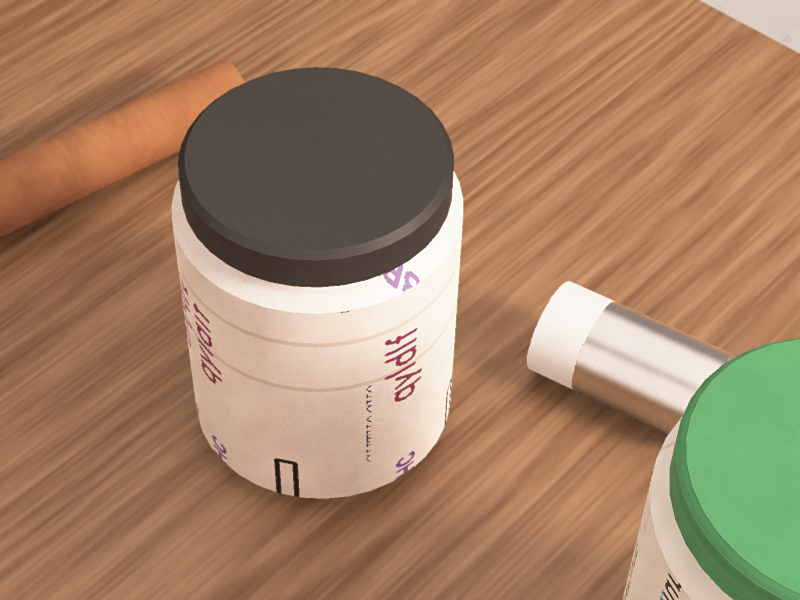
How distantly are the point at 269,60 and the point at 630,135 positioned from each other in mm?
151

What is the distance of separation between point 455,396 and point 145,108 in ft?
0.54

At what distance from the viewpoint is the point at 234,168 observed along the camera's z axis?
449 millimetres

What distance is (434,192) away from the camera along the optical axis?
1.458 ft

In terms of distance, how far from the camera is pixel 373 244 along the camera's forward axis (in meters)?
0.43

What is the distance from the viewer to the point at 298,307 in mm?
441

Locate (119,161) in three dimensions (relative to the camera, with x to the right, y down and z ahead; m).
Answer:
(-0.104, -0.052, 0.593)

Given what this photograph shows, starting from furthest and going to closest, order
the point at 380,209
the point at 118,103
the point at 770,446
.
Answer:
the point at 118,103 → the point at 380,209 → the point at 770,446

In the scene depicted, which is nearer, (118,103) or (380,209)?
(380,209)

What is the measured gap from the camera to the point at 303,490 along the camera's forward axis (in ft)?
1.66

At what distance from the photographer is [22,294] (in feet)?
1.88

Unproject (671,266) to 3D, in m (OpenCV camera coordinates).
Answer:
(0.100, -0.012, 0.586)

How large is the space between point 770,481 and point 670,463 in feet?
0.10

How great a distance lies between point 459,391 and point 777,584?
215mm

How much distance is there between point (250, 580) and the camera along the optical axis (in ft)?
1.63

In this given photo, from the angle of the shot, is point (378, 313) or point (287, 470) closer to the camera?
point (378, 313)

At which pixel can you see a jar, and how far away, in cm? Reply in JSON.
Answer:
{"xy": [319, 278], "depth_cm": 43.5}

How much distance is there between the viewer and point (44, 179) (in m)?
0.58
